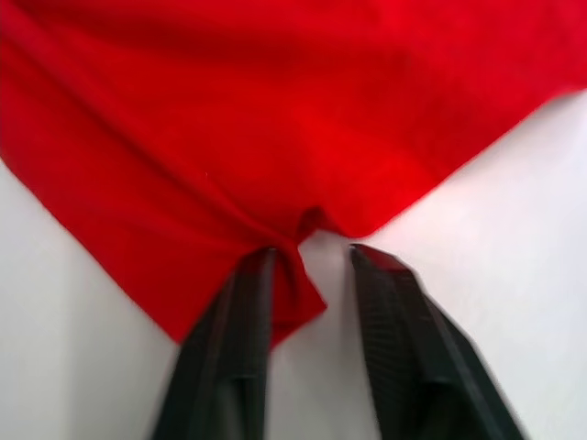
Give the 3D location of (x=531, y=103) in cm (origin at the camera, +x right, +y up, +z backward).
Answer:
(7.0, 3.4, -10.5)

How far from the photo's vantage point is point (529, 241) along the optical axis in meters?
0.098

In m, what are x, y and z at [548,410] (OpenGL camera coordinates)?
(0.062, -0.047, -0.086)

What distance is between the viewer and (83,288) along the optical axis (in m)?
0.102

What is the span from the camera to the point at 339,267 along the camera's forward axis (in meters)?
0.096

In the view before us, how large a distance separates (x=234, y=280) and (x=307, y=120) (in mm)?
52

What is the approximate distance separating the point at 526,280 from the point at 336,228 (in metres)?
0.053

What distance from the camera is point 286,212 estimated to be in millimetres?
96

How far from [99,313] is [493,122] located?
0.125 m

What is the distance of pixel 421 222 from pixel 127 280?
0.082m

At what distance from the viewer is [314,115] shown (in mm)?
104

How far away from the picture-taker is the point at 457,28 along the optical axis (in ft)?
0.351

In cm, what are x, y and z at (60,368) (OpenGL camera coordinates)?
(-6.3, -4.1, -9.7)

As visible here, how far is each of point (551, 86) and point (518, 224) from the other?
0.043 m

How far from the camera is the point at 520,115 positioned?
0.104 m

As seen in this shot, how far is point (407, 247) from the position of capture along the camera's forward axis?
99 millimetres

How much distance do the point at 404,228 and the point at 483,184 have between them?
0.026 meters

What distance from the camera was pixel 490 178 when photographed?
3.96 inches
